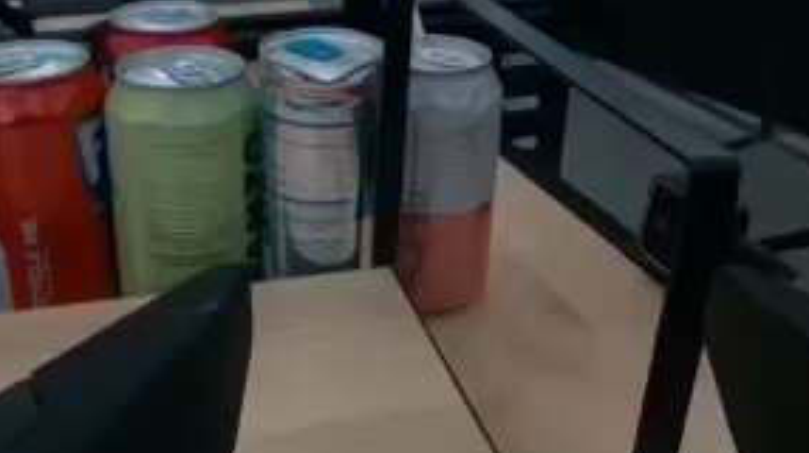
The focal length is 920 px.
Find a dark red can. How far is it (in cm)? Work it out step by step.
Pixel: (162, 21)
Edges: (107, 39), (218, 17)
Apparent span = √((218 − 107)² + (39 − 17)²) = 113 px
True span ≈ 5.5 cm
Distance = focal length × true span ÷ apparent span = 920 × 5.5 ÷ 113 = 44.8 cm
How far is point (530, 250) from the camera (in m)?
0.50
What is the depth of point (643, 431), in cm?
19.0
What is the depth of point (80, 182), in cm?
39.3
